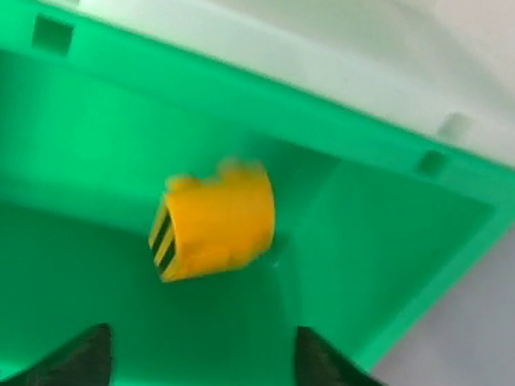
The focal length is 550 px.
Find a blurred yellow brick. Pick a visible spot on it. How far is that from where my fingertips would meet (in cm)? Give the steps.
Where the fingertips would meet: at (200, 336), depth ≈ 14.9 cm
Blurred yellow brick: at (212, 223), depth ≈ 20.0 cm
Forward = object depth − fingertip depth = 20.0 − 14.9 = 5.1 cm
Right of the fingertips ≈ 0.3 cm
Down from the fingertips ≈ -3.5 cm
Straight-line distance = √(forward² + right² + down²) = √(5.1² + 0.3² + (-3.5)²) = 6.2 cm
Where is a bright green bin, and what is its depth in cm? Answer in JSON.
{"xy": [44, 305], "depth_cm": 19.1}
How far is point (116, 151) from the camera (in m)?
0.207
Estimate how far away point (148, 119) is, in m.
0.199
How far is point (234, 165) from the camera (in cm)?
21.2
